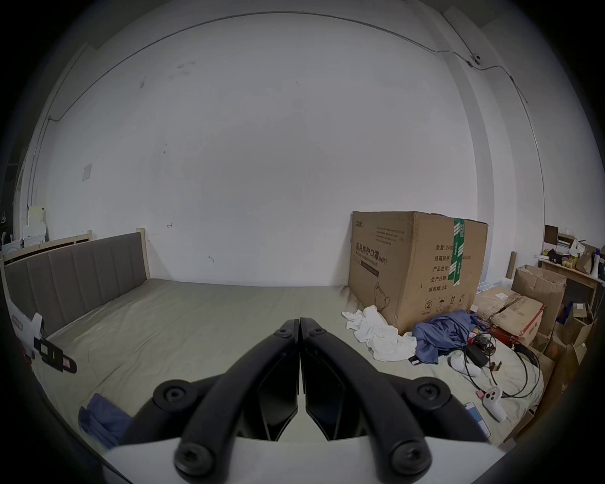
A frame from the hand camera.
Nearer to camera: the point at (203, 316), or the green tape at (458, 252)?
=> green tape at (458, 252)
